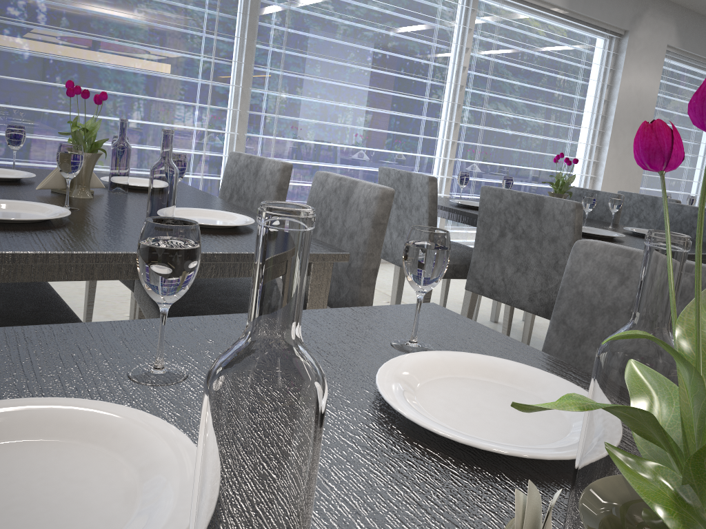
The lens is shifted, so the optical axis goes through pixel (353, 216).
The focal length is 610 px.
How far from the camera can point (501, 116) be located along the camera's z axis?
5.01 m

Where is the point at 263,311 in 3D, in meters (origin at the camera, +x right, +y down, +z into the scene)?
(-0.04, 0.04, 0.24)

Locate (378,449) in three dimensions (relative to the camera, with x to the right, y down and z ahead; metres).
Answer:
(0.02, 0.18, 0.46)

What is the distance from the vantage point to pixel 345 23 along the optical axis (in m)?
4.07

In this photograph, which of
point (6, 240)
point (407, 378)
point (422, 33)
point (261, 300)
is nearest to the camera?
point (261, 300)

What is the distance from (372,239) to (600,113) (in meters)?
4.86

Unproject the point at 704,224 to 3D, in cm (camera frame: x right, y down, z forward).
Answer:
(146, 3, 253)

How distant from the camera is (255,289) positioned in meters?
0.24

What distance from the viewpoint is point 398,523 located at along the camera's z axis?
374 mm

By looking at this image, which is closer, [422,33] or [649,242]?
[649,242]

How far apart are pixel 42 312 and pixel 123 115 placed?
8.09ft

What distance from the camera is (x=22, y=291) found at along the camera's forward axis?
4.15 ft

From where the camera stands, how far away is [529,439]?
0.50m

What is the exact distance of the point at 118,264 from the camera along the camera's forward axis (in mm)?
1021

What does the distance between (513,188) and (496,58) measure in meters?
1.11

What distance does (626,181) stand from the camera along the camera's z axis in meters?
5.84

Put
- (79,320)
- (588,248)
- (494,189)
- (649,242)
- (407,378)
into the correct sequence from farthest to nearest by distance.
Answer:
(494,189) > (79,320) > (588,248) > (407,378) > (649,242)

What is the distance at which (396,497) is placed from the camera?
401mm

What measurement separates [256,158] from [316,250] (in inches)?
35.0

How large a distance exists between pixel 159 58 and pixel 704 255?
2872mm

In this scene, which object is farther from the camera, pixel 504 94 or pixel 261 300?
pixel 504 94

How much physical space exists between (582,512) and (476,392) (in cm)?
38

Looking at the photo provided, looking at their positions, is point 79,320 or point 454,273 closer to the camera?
point 79,320
